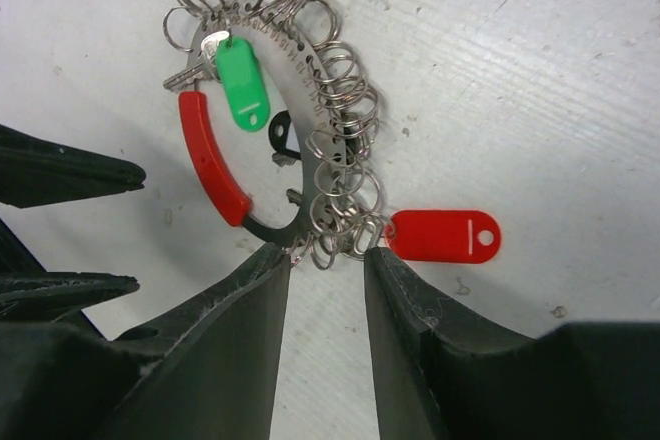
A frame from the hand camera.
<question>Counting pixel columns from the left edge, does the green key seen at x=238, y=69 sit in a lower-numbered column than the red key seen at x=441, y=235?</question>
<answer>yes</answer>
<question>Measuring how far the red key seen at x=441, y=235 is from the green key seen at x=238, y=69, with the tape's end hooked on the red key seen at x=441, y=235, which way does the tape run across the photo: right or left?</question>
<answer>left</answer>
